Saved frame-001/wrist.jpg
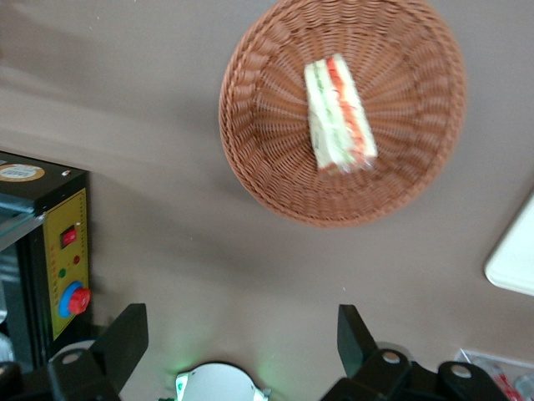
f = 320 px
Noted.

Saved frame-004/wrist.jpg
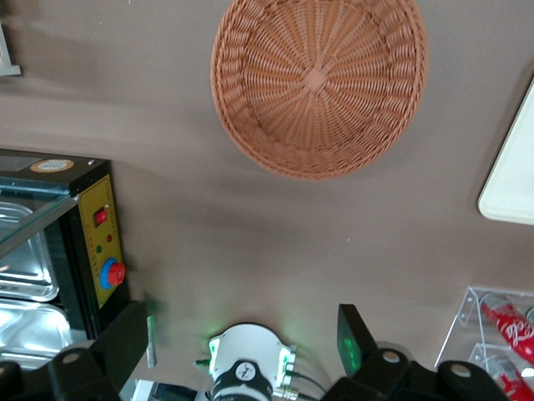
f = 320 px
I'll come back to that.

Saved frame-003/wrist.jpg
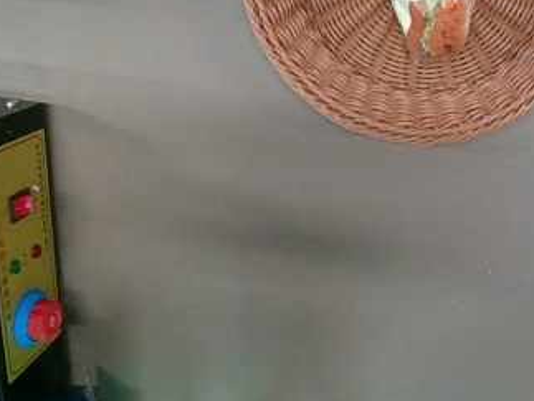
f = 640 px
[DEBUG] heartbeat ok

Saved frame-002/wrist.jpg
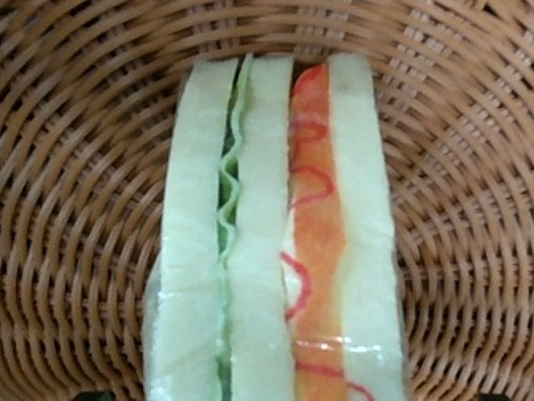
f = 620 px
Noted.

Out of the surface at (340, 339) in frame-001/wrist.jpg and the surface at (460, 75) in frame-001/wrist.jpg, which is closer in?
The surface at (340, 339) in frame-001/wrist.jpg.
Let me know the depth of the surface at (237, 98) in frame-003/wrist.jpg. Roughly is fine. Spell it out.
Twenty-four inches.
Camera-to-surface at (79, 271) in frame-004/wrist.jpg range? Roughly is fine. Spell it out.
Twenty-one inches.
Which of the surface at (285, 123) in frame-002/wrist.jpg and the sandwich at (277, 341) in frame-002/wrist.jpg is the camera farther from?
The surface at (285, 123) in frame-002/wrist.jpg.
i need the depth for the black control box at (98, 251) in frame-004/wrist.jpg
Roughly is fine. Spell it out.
Twenty-two inches.
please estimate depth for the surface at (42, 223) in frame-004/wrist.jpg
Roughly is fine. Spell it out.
Sixteen inches.
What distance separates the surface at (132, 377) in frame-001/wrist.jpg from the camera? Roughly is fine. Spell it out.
Twenty-seven inches.
